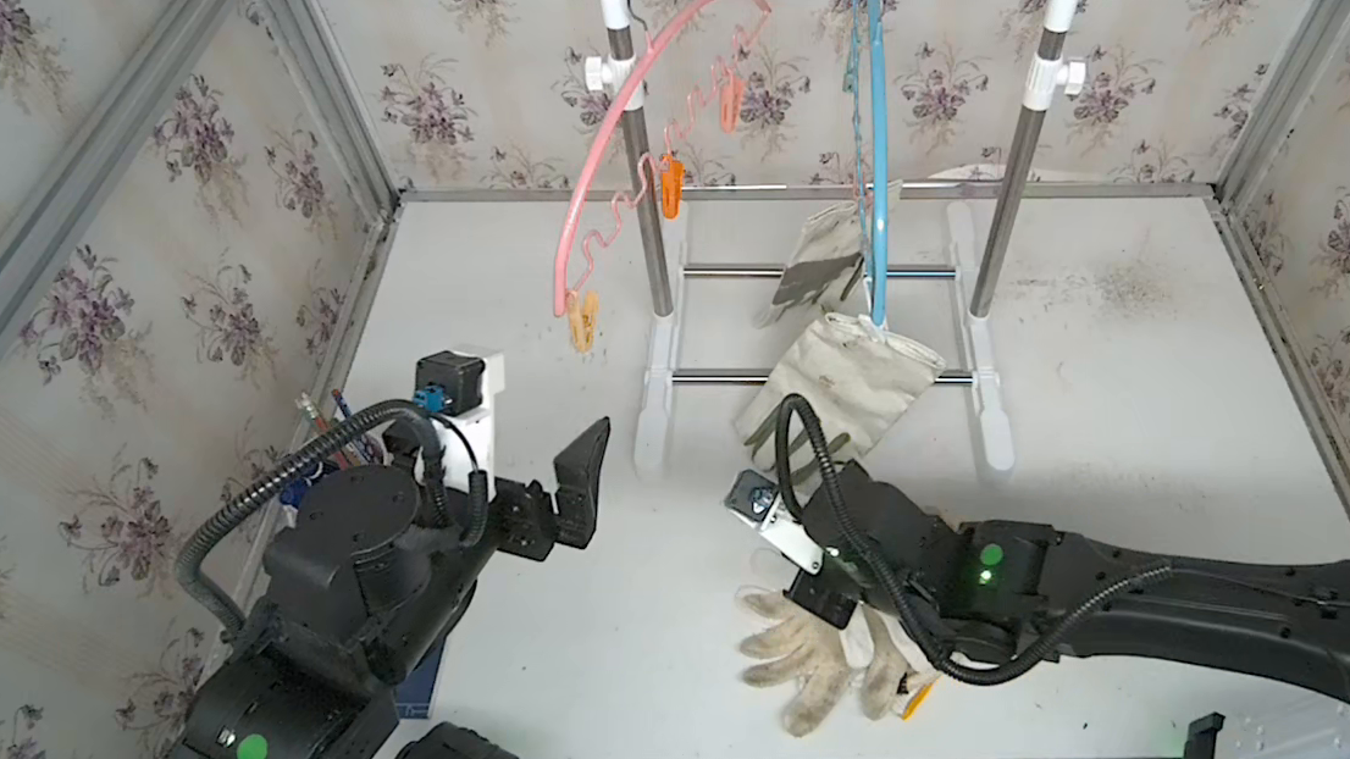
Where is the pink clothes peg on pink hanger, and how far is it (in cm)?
(731, 93), 92.6 cm
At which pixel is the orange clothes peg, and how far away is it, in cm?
(673, 187), 87.2 cm
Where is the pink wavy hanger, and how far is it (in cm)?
(564, 230), 72.5 cm
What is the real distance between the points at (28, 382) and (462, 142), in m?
0.598
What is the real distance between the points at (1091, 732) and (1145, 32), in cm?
79.5
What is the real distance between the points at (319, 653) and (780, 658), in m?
0.466
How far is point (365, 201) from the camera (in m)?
1.230
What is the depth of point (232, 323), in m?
0.948
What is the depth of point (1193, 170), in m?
1.276
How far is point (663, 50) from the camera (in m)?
0.768
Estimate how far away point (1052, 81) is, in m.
0.769
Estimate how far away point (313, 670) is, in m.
0.473
